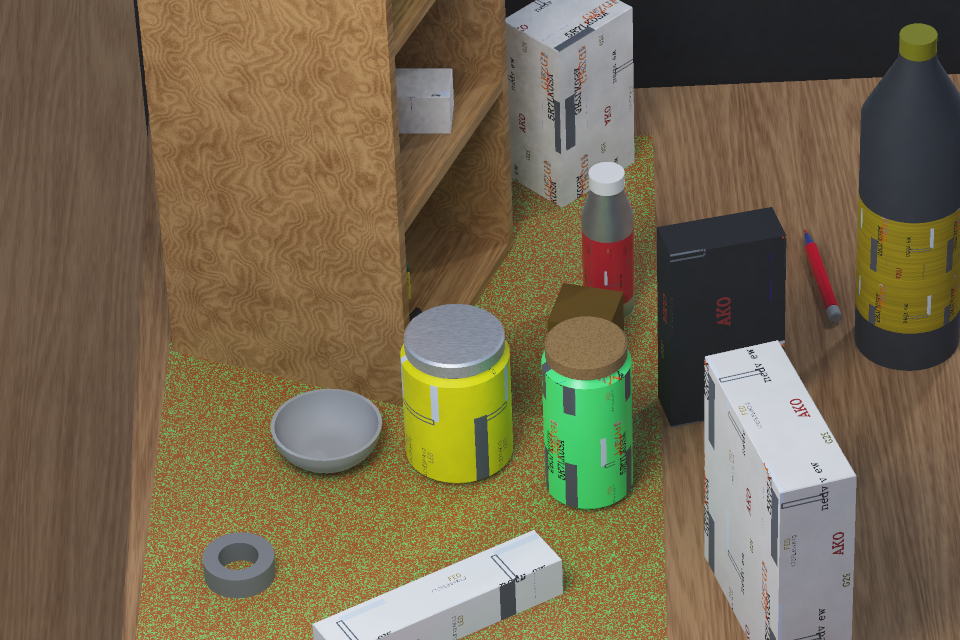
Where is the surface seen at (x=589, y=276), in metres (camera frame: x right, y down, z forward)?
(0.092, -0.037, 3.559)

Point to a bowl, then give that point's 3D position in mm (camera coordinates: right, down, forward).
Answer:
(326, 429), at (-126, 90, 3473)

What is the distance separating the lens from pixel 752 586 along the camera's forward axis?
10.572ft

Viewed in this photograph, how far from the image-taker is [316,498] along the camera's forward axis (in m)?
3.414

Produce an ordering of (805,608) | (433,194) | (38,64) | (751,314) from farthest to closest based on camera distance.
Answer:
(38,64)
(433,194)
(751,314)
(805,608)

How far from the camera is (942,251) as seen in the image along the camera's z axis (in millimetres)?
3445

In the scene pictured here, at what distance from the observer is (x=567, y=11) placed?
3645 millimetres

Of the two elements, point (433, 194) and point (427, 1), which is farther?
point (433, 194)

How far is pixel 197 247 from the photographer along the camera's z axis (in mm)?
3482

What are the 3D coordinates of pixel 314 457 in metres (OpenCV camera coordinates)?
(-0.135, 0.112, 3.448)

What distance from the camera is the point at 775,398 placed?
3.175 metres

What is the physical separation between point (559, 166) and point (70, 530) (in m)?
1.063

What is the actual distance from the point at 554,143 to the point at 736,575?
0.552 meters

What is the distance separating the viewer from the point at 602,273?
3.548 m

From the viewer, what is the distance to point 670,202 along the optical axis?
145.97 inches

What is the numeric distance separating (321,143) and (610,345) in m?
0.283

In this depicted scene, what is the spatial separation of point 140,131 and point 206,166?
1.692m

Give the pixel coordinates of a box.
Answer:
(569,93)
